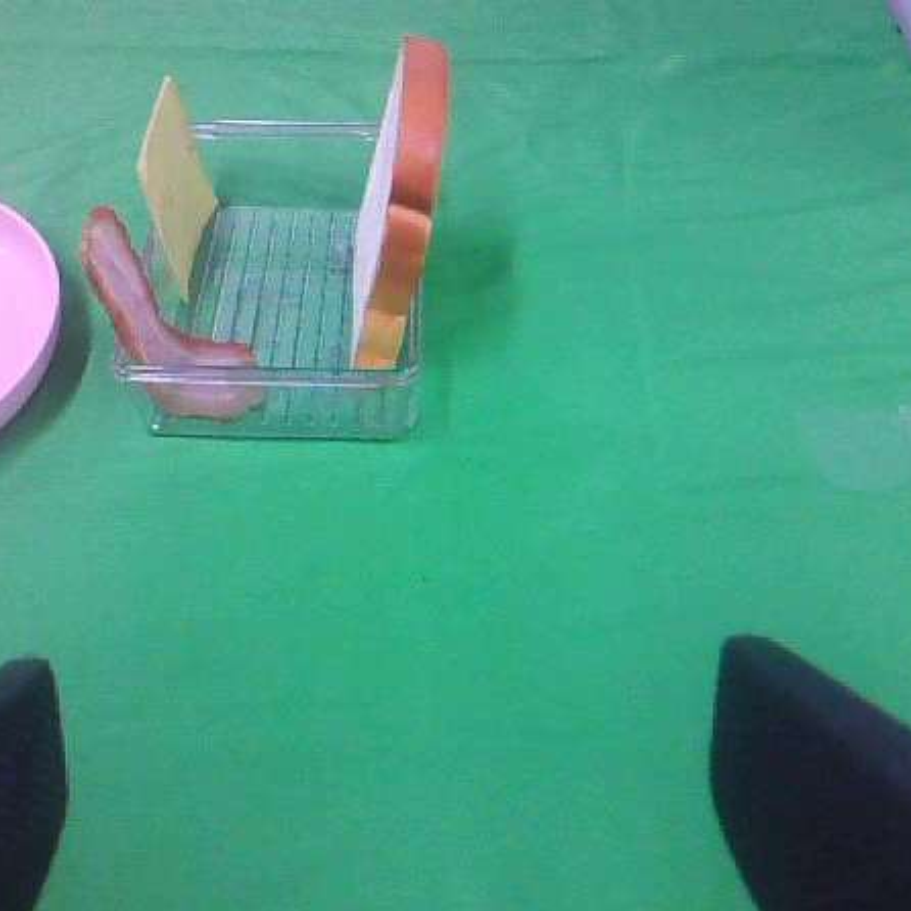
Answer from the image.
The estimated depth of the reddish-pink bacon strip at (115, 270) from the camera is forty-three centimetres.
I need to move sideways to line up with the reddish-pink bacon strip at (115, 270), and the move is ten centimetres to the left.
